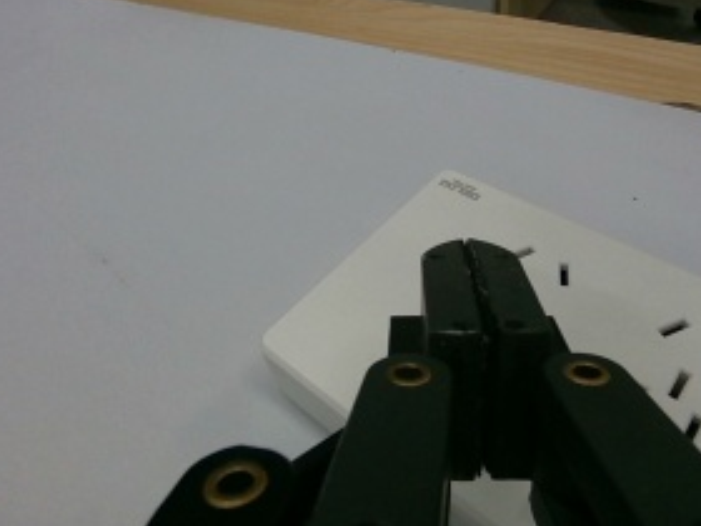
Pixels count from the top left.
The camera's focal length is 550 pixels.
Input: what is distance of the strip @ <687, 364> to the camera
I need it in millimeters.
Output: 120
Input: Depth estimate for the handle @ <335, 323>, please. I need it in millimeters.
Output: not in this picture
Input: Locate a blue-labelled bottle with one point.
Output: blue-labelled bottle not found
